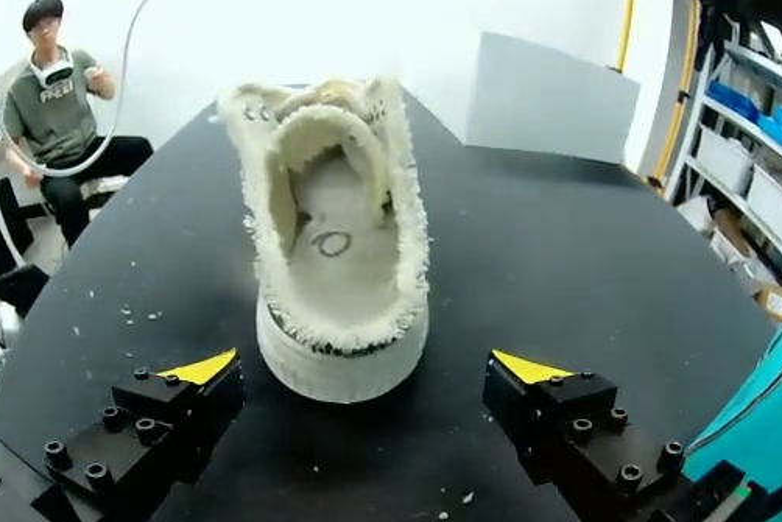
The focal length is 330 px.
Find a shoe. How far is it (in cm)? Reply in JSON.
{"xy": [340, 349], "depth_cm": 9.8}
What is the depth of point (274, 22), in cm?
118.9
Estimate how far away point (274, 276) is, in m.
0.11
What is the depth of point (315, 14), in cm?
119.3
